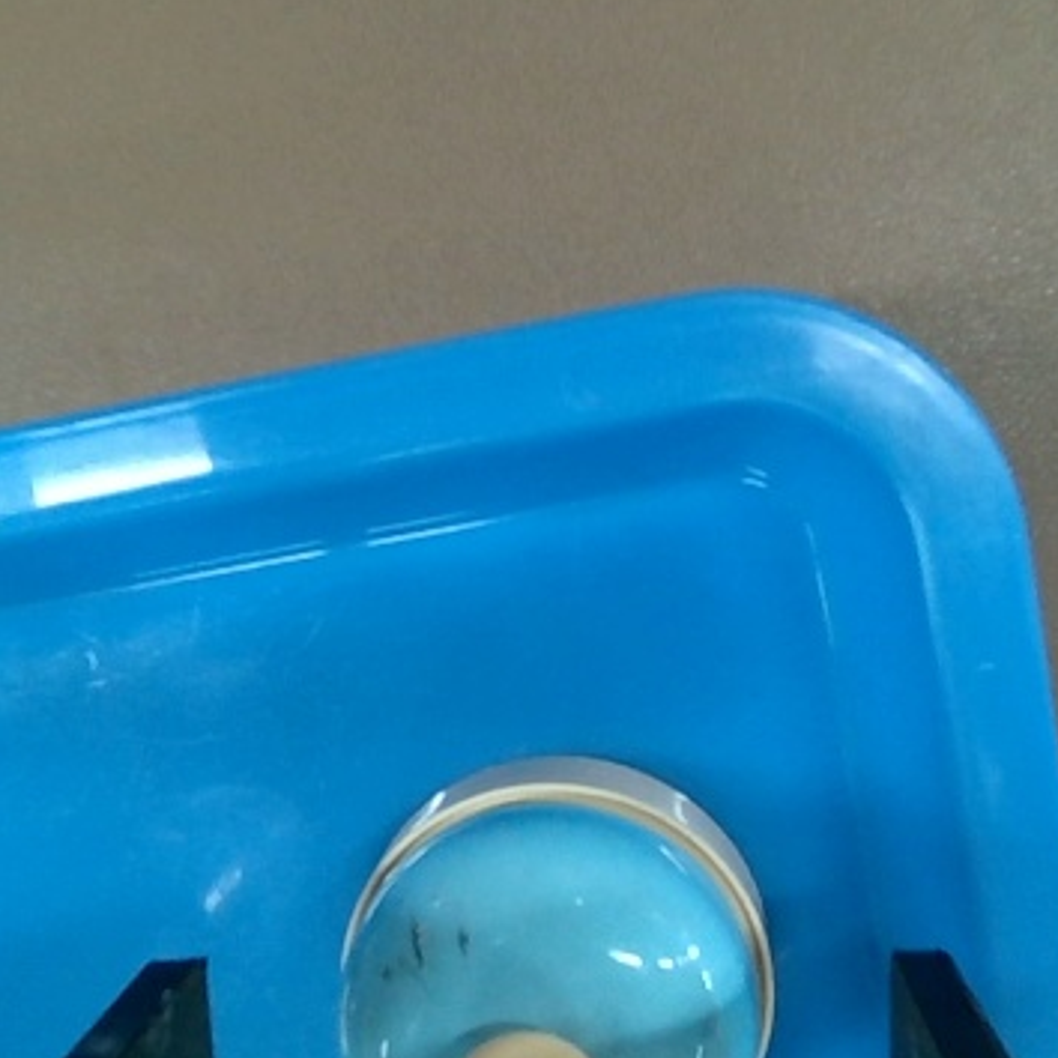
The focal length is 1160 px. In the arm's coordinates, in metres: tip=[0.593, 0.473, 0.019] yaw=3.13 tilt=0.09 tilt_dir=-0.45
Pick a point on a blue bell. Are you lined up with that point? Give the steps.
Blue bell: pixel (557, 993)
Spot straight below the gripper: (548, 975)
Offset right in the picture ≈ 0.003 m
Offset up in the picture ≈ 0.004 m
Picture right, in the arm's axes = (cos(yaw), sin(yaw)) = (cos(3.13), sin(3.13)) = (-1.000, 0.012)
Picture up, in the arm's axes = (-sin(yaw), cos(yaw)) = (-0.012, -1.000)
Move = offset right * picture right + offset up * picture up = 0.003 * (-1.000, 0.012) + 0.004 * (-0.012, -1.000) = (-0.003, -0.004) m
Goal = tip + move = (0.593, 0.473) + (-0.003, -0.004) = (0.590, 0.469) m
Length of the move = sqrt((-0.003)^2 + (-0.004)^2) = 0.005 m
Lined up (within 0.02 m)? 0.005 < 0.02, so yes
